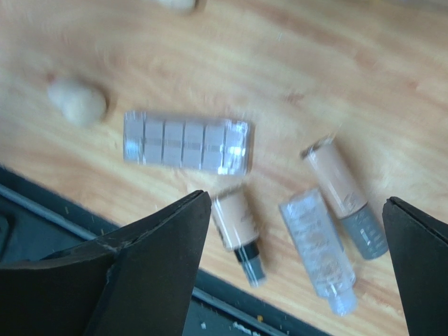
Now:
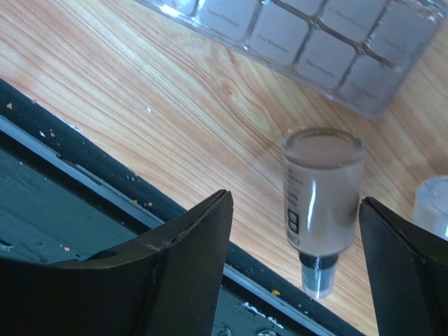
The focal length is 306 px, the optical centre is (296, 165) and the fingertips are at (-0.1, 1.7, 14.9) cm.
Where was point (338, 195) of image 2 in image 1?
[234, 210]
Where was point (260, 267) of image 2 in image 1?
[242, 297]
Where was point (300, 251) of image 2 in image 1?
[230, 248]
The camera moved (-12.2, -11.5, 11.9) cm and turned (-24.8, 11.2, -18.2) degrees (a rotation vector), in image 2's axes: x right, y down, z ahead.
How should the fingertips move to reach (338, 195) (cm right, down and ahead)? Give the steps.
Same point in image 1: (234, 210)
Lens distortion: small
With the camera's turn undone = (234, 210) rotated by (24.8, -11.2, 18.2) degrees = (174, 40)
Parallax in x = 174 - 338 = -164 px
Pixels from centre = 174 - 296 = -122 px
Depth = (focal length * move right - pixels from centre * move ahead) / parallax = (306 * (-12.2) - (-122) * 11.9) / (-164) = (-3733.2 - (-1451.8)) / (-164) = -2281.4 / (-164) = 13.9 cm
Right of the camera = (x - centre x) * depth / focal length = (338 - 296) * 13.9 / 306 = 1.9 cm
Down from the camera = (y - centre y) * depth / focal length = (195 - 165) * 13.9 / 306 = 1.4 cm
Offset = (right, down, depth) - fingertips = (1.9, 1.4, 13.9) - (-0.1, 1.7, 14.9) = (2.0, -0.3, -1.0) cm
Would the fingertips close on that exact spot? yes
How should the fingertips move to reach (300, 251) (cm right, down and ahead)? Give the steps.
Same point in image 1: (230, 248)
Lens distortion: small
With the camera's turn undone = (230, 248) rotated by (24.8, -11.2, 18.2) degrees = (162, 79)
Parallax in y = 79 - 251 = -172 px
Pixels from centre = 79 - 165 = -86 px
Depth = (focal length * move down - pixels from centre * move ahead) / parallax = (306 * (-11.5) - (-86) * 11.9) / (-172) = (-3519 - (-1023.4)) / (-172) = -2495.6 / (-172) = 14.5 cm
Right of the camera = (x - centre x) * depth / focal length = (300 - 296) * 14.5 / 306 = 0.2 cm
Down from the camera = (y - centre y) * depth / focal length = (251 - 165) * 14.5 / 306 = 4.1 cm
Offset = (right, down, depth) - fingertips = (0.2, 4.1, 14.5) - (-0.1, 1.7, 14.9) = (0.3, 2.4, -0.4) cm
Would the fingertips close on that exact spot? maybe
